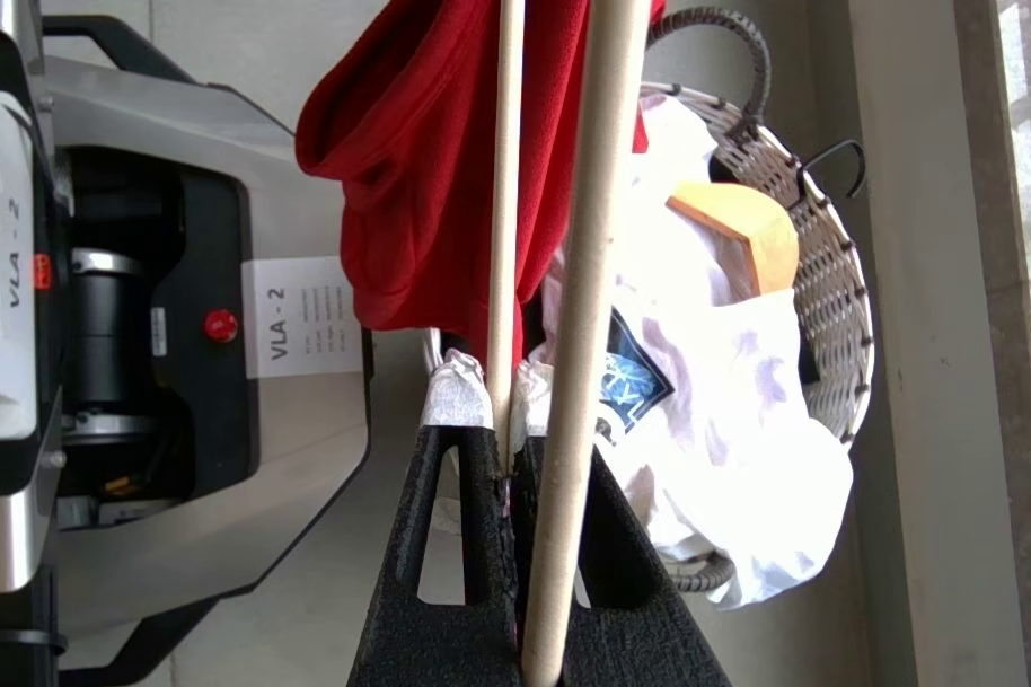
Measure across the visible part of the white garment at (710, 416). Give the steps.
Actual span ≈ 33.9 cm
Edge pixels: (632, 182), (771, 596)
Span in the image = √((771 - 632)² + (596 - 182)²) = 437 px
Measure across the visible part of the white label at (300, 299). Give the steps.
Actual span ≈ 10.1 cm
Edge pixels: (298, 259), (305, 375)
Span in the image = √((305 - 298)² + (375 - 259)²) = 116 px
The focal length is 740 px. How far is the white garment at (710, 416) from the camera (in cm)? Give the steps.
Distance = focal length · actual span / span in the image = 740 · 33.9 / 437 = 57.4 cm
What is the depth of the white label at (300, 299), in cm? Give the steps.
Distance = focal length · actual span / span in the image = 740 · 10.1 / 116 = 64.4 cm
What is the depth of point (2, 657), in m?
0.391
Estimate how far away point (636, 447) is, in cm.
54.8
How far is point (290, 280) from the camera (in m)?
0.636
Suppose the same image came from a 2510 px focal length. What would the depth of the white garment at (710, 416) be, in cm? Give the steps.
Distance = focal length · actual span / span in the image = 2510 · 33.9 / 437 = 194.7 cm
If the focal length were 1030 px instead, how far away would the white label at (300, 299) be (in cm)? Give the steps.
Distance = focal length · actual span / span in the image = 1030 · 10.1 / 116 = 89.7 cm
